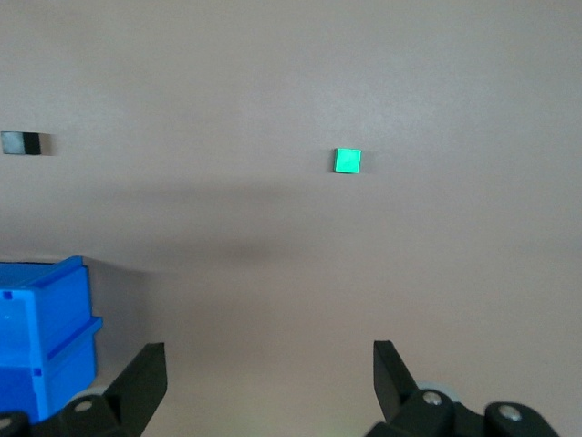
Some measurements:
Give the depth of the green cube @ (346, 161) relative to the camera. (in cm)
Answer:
About 54.0 centimeters.
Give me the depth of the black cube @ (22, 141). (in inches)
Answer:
Depth: 22.2 inches.
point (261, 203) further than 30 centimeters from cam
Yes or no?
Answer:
yes
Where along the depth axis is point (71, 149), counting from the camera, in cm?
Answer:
58.8 centimeters or so.
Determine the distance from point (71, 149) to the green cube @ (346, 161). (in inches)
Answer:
The distance is about 17.9 inches.
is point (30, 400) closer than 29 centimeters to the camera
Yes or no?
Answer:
no
